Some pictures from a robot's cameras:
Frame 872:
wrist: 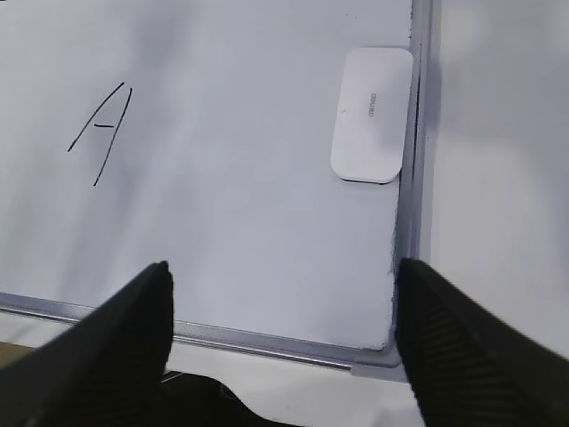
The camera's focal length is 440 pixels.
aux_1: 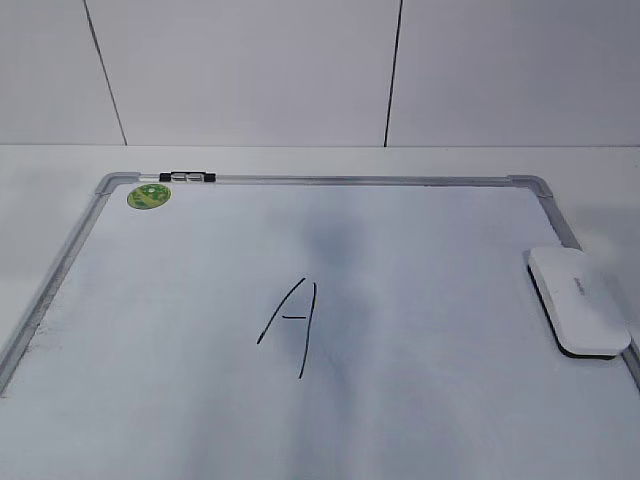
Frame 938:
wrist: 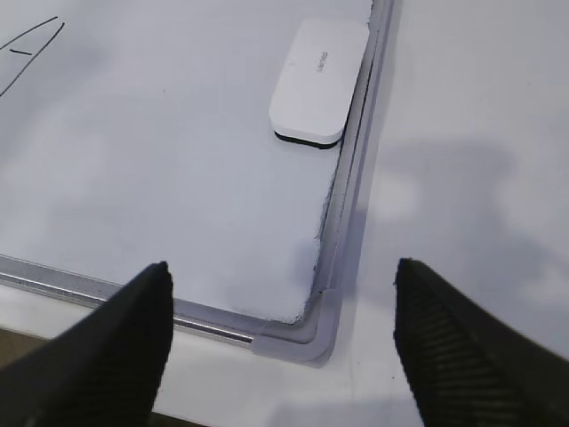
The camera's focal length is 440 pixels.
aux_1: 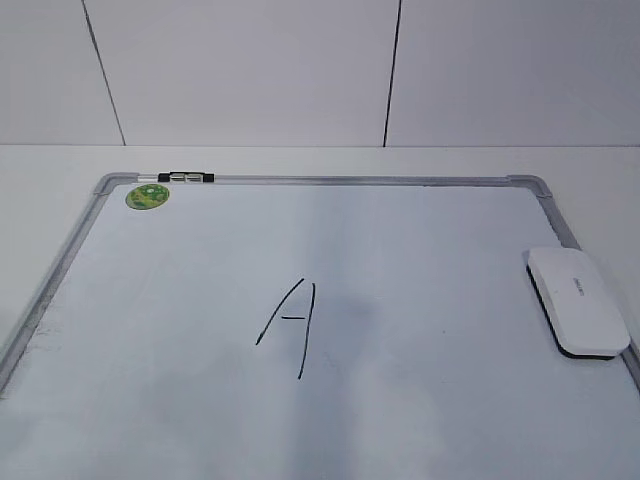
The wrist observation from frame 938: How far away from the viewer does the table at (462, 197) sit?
roughly 34.4 cm
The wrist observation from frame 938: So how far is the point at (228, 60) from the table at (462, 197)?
roughly 24.2 cm
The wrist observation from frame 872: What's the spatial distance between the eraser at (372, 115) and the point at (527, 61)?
roughly 16.2 cm
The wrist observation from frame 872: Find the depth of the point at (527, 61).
roughly 41.3 cm
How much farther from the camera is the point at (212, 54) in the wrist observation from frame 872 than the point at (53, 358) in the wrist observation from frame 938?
40.4 cm
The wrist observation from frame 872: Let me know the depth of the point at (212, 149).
roughly 44.2 cm
